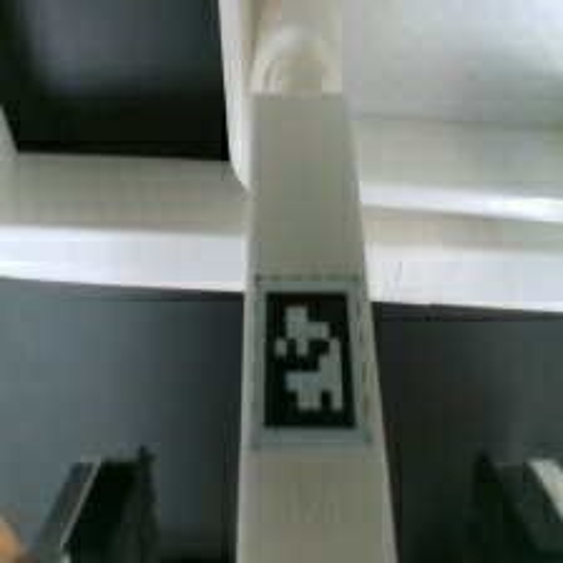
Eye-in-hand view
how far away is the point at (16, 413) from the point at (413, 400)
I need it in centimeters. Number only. 30.3
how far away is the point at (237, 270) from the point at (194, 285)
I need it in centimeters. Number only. 2.1
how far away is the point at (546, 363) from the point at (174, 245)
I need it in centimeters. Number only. 22.3
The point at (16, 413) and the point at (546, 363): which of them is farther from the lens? point at (16, 413)
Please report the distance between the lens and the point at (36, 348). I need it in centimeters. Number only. 27.5
